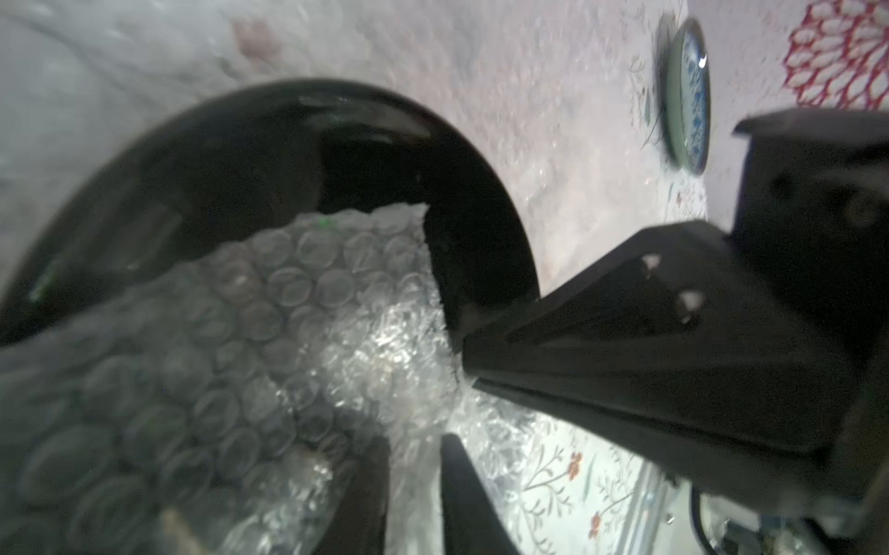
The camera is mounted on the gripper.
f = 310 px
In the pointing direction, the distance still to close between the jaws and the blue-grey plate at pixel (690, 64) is 32.8 centimeters.
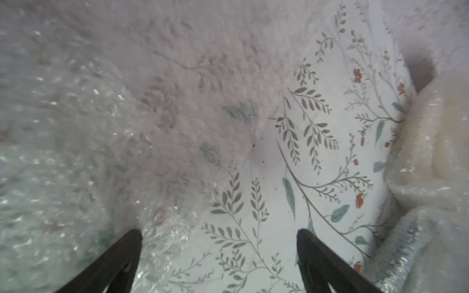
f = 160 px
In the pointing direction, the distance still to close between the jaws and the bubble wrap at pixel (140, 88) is 2.7 centimeters.
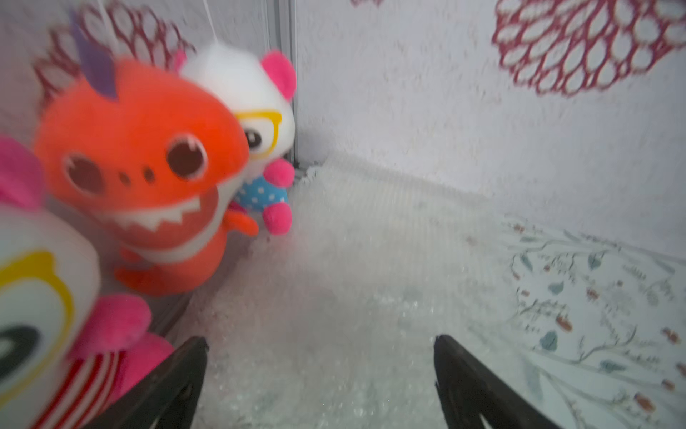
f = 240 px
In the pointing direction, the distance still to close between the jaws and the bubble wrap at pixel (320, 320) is 11.2 centimeters.
